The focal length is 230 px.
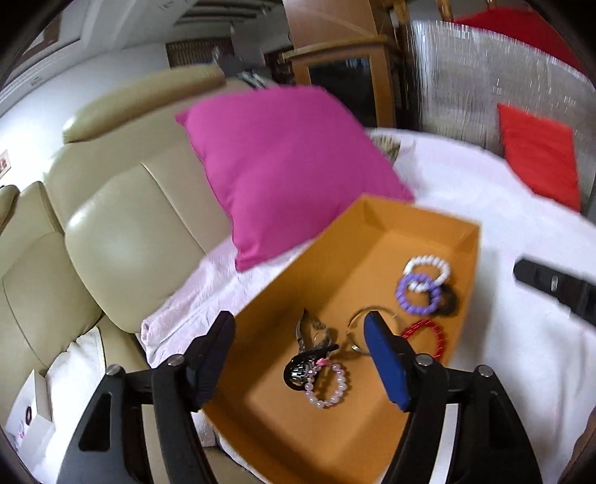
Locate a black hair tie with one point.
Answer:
(448, 302)

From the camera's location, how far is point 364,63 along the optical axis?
0.595m

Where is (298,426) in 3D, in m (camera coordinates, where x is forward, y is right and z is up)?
(0.175, 0.001, -0.163)

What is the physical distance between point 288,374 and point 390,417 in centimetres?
10.9

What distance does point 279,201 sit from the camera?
33.1 centimetres

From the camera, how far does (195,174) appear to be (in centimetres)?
39.0

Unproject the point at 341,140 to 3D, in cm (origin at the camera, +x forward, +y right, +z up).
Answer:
(38.3, 8.3, 21.6)

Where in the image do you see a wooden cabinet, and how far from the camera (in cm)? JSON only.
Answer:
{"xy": [346, 75], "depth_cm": 67.2}

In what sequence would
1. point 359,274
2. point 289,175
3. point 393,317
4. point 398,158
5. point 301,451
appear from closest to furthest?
1. point 301,451
2. point 393,317
3. point 359,274
4. point 289,175
5. point 398,158

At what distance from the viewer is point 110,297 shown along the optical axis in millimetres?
311

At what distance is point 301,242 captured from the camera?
14.59 inches

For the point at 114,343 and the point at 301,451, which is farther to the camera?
the point at 114,343

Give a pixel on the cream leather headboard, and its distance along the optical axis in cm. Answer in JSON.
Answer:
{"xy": [123, 223], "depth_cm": 32.1}

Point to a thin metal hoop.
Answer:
[359,328]

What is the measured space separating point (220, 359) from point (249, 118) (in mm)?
383

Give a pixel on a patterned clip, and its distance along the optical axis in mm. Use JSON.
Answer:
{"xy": [300, 372], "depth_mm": 204}

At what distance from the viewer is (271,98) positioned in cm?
36.4

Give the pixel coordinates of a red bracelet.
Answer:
(428,335)

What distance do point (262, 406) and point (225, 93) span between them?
776mm

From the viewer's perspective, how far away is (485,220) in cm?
34.1

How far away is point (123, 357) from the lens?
0.302 m

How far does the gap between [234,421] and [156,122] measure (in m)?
0.619

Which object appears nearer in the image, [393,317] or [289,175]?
[393,317]
